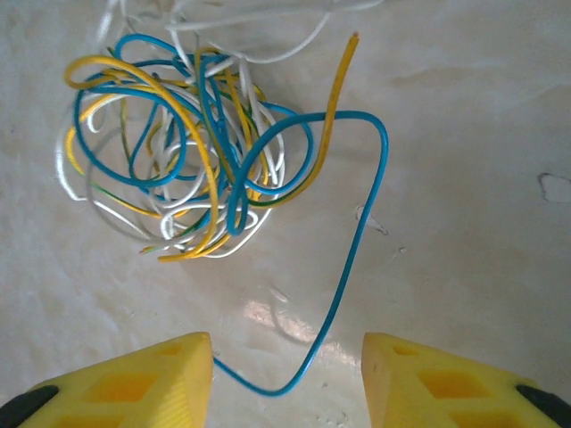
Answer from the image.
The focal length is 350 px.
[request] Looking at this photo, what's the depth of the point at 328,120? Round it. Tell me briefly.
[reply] Along the camera's viewing axis, the point at 328,120 is 4 inches out.
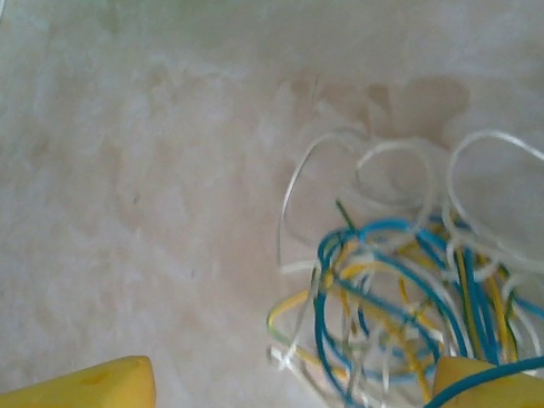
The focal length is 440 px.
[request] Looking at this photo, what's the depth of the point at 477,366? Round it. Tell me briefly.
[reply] Along the camera's viewing axis, the point at 477,366 is 3 inches out.
